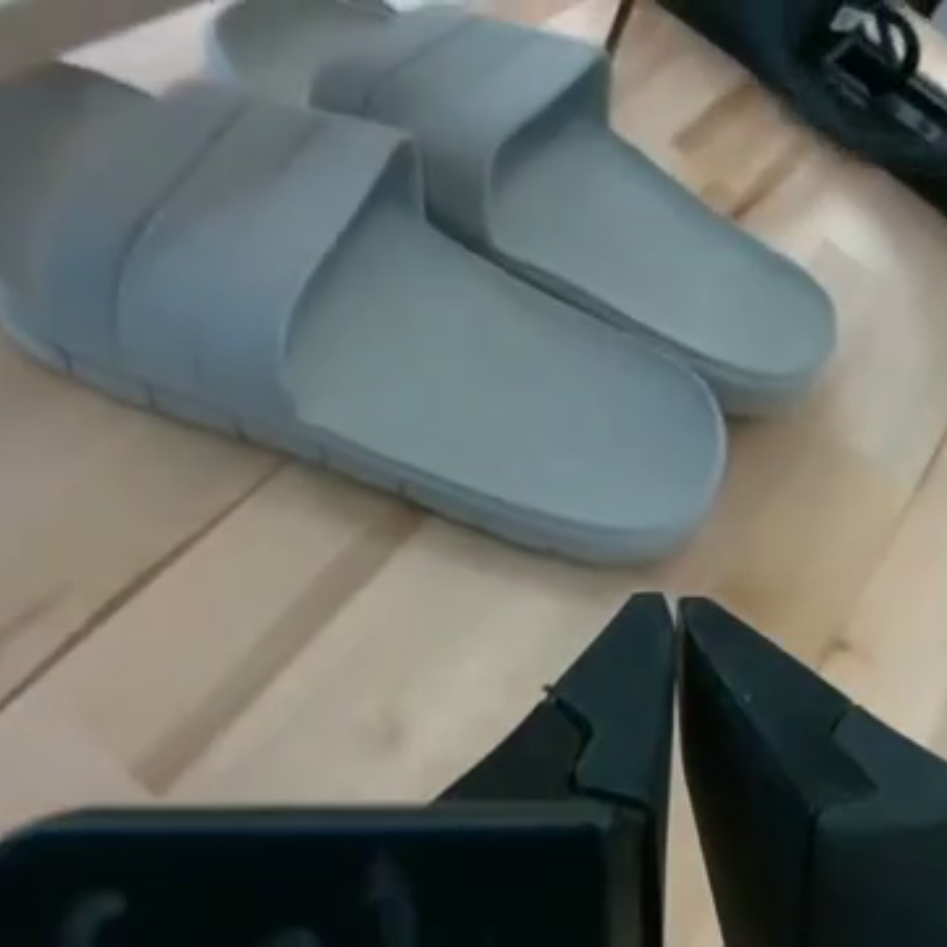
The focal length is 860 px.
Estimate the distance from the fingertips to the broad strap seen at (464, 77). Answer in metres. Return JSON.
Answer: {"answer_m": 0.255}
Where does the grey slide seen at (201, 251) sit laterally compared with the fingertips? Answer in metres. Return JSON. Positive means left.
Answer: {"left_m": 0.125}
In the end effector frame, what up/down move lines me up with the grey slide seen at (201, 251)? Answer in metres. Return JSON. Use signs: + is down.
Answer: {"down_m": -0.035}
The grey slide seen at (201, 251): how far in front of the fingers, along the direction the hand points? Answer in metres. Return JSON.
Answer: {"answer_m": 0.156}
